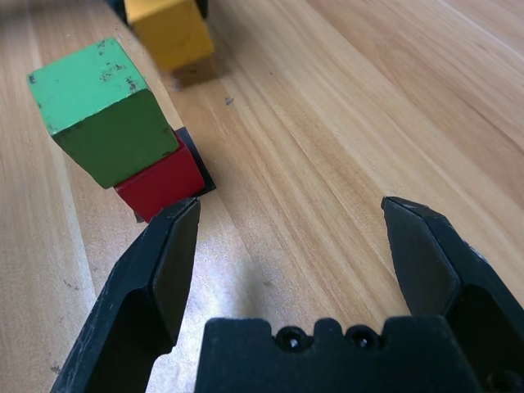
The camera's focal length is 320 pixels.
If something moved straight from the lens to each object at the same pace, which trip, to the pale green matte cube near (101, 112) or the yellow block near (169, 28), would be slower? the yellow block
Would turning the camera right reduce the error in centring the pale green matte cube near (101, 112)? no
